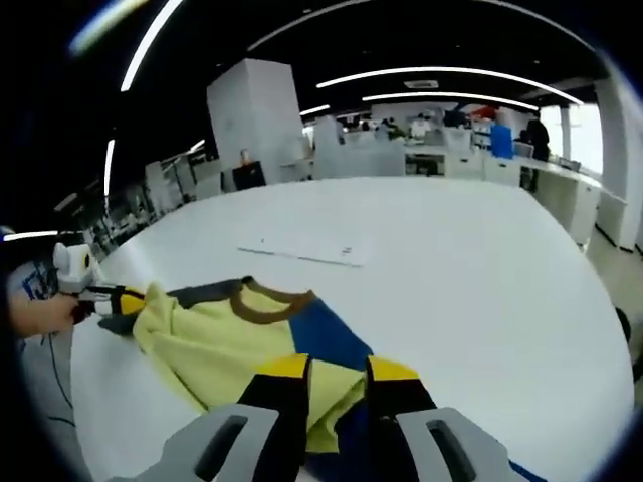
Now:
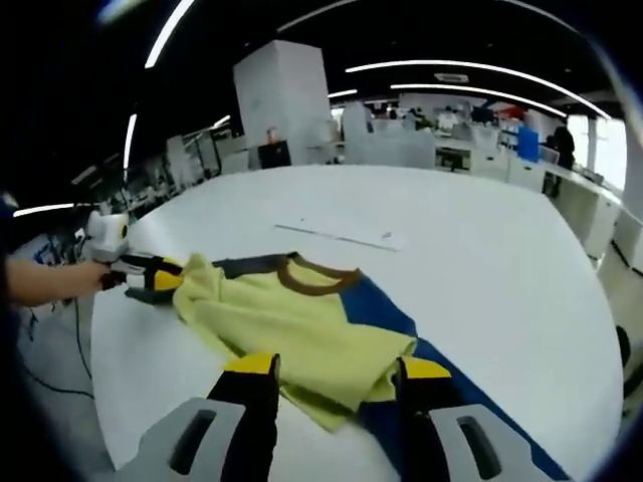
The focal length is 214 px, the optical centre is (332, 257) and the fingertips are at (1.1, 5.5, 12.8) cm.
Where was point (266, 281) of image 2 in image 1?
[219, 310]
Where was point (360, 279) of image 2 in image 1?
[312, 302]
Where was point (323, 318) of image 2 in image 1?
[270, 350]
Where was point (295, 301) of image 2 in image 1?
[245, 331]
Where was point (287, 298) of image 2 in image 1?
[237, 328]
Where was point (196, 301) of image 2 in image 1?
[153, 334]
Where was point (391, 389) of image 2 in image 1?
[330, 436]
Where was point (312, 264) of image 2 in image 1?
[265, 289]
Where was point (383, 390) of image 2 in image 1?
[322, 440]
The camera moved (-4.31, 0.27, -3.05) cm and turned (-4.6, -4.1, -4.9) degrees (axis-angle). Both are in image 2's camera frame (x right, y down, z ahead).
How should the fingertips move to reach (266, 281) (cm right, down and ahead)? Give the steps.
Match in image 1: (219, 310)
Lens distortion: too large to triangulate
Estimated depth ~ 30.3 cm
Right of the camera ~ -9.6 cm
Down from the camera ~ 3.5 cm
From the fingertips = (right, down, depth) - fingertips = (-9.6, 3.5, 30.3) - (1.1, 5.5, 12.8) = (-10.7, -2.0, 17.5) cm
Between the fingers? no
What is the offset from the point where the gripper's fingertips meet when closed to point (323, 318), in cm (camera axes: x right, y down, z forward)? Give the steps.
Match in image 1: (270, 350)
Lens distortion: too large to triangulate
Estimated depth ~ 23.6 cm
Right of the camera ~ -1.0 cm
Down from the camera ~ 6.9 cm
From the fingertips = (right, down, depth) - fingertips = (-1.0, 6.9, 23.6) - (1.1, 5.5, 12.8) = (-2.1, 1.4, 10.8) cm
Between the fingers? no
